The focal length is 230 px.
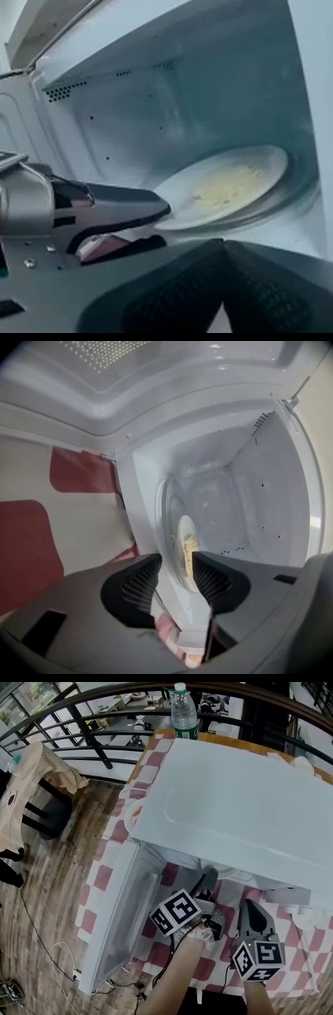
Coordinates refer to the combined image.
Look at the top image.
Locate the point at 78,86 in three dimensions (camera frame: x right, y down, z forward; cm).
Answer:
(-12.0, -10.2, 28.9)

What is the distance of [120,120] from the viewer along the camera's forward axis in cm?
36.2

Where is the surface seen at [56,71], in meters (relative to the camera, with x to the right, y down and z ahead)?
(-0.115, -0.090, 0.213)

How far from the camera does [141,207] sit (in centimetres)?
18.8

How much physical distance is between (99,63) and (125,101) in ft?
0.483

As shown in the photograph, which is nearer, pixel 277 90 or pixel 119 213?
pixel 119 213

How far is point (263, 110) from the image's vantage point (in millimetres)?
346

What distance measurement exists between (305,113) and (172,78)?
253mm

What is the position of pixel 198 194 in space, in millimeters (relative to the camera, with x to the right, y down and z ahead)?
(33, 30, 239)

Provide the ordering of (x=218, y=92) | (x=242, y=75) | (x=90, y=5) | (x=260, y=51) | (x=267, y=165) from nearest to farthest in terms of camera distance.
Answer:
(x=90, y=5) < (x=267, y=165) < (x=260, y=51) < (x=242, y=75) < (x=218, y=92)

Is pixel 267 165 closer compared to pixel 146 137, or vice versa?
pixel 267 165

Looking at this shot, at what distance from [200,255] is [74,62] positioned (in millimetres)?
182

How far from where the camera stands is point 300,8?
66mm

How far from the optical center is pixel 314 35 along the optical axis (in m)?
0.068

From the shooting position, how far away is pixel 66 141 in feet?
0.937

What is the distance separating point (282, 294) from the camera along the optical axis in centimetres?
6.7

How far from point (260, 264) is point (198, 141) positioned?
36.0 cm

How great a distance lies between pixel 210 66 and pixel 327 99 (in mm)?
330

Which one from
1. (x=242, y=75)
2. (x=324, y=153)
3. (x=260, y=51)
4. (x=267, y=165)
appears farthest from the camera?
(x=242, y=75)

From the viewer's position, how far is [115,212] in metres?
0.176

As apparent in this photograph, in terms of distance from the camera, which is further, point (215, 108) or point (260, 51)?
point (215, 108)

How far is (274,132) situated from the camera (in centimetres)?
35.1

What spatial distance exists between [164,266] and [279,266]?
43 mm
